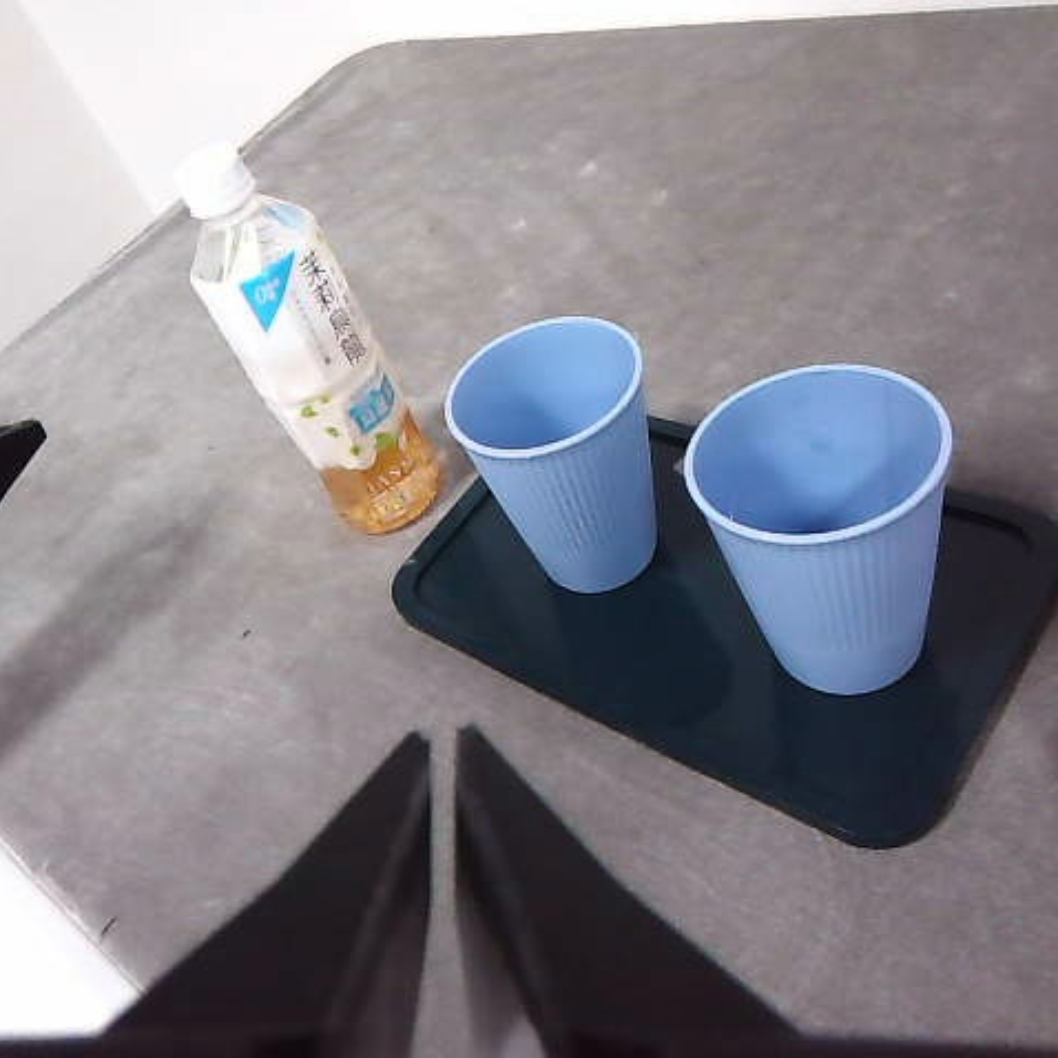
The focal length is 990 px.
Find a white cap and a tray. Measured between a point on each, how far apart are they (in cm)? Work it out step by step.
White cap: at (211, 178), depth ≈ 41.6 cm
Tray: at (665, 658), depth ≈ 42.1 cm
Gap across the image ≈ 27.6 cm
Depth gap = 42.1 − 41.6 = 0.5 cm
Total distance = √(gap across the image² + depth gap²) = √(27.6² + 0.5²) = 27.6 cm
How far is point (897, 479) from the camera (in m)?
0.35
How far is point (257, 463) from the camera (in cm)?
62.2
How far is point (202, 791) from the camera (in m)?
0.47
